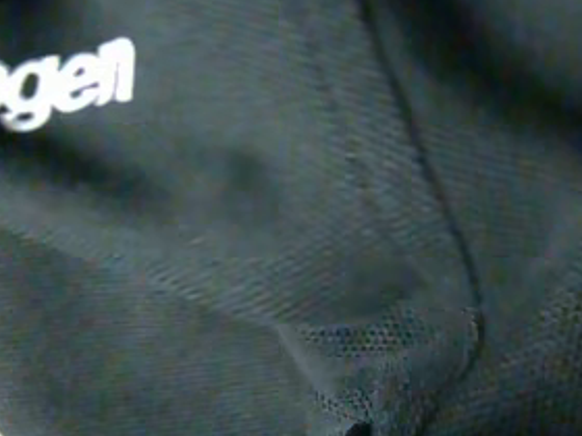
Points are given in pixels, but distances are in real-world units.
Question: Calculate the distance from the spot at column 117, row 376 to the spot at column 356, row 407.
Answer: Roughly 0.041 metres

Question: Calculate the distance from the spot at column 385, row 113 to the spot at column 385, row 318.
Answer: Roughly 0.028 metres

Question: Calculate the distance from the spot at column 98, row 410 to the spot at column 260, row 200.
Answer: Roughly 0.044 metres

Question: Give me the depth of the spot at column 356, row 407.
Answer: Roughly 0.090 metres

Question: Depth estimate for the spot at column 117, row 376, please.
Answer: Roughly 0.111 metres

Question: Does the gap between the lens and the spot at column 98, row 410 exceed 0.28 metres? Write 1 for yes and 0 for no.
Answer: 0

